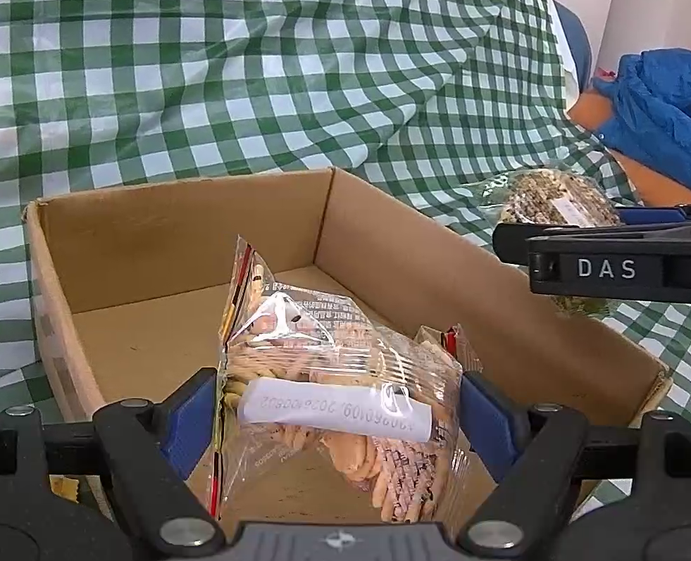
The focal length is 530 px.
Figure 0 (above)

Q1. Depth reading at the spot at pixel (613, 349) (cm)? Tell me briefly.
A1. Roughly 31 cm from the viewpoint.

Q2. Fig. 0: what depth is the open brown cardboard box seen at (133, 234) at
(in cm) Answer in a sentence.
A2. The camera is 38 cm from the open brown cardboard box seen at (133, 234).

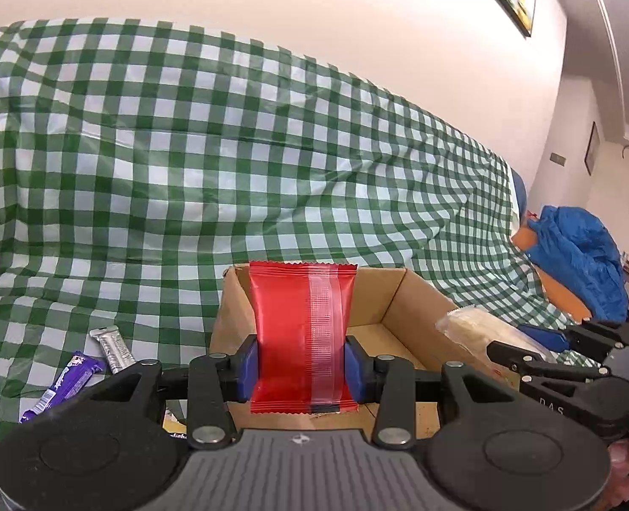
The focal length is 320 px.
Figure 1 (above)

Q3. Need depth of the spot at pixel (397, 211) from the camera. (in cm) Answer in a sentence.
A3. The depth is 73 cm.

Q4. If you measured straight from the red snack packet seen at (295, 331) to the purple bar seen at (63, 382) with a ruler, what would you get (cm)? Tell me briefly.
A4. About 27 cm.

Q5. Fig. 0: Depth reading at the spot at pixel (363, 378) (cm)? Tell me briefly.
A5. Maybe 13 cm.

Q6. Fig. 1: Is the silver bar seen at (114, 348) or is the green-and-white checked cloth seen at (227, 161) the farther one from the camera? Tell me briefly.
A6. The green-and-white checked cloth, by depth.

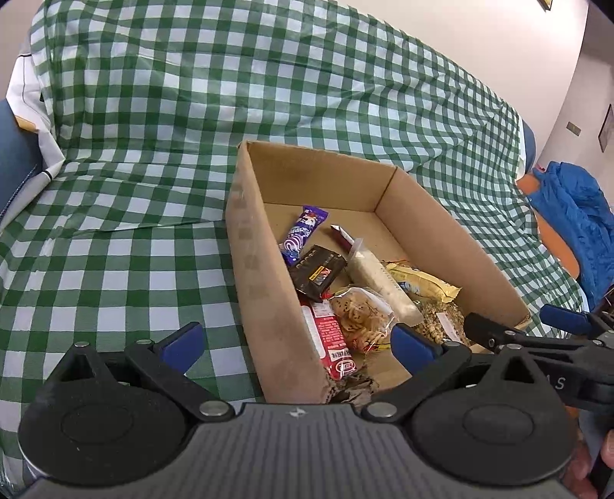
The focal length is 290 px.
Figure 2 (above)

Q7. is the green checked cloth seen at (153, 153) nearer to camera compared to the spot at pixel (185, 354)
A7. Nope

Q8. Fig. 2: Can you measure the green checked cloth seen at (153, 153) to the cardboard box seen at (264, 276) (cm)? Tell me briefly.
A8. Approximately 45 cm.

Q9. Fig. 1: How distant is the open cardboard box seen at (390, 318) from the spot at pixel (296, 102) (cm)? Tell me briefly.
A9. approx 44 cm

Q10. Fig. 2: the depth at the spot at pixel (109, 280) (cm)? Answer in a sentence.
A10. I'd say 29 cm.

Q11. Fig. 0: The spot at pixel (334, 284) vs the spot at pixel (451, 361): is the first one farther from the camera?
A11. Yep

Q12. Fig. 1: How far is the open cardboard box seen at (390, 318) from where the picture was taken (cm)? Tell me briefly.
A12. Approximately 49 cm.

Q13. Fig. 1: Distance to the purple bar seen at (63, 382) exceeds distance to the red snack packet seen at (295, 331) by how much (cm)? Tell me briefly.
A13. Around 8 cm, I think.

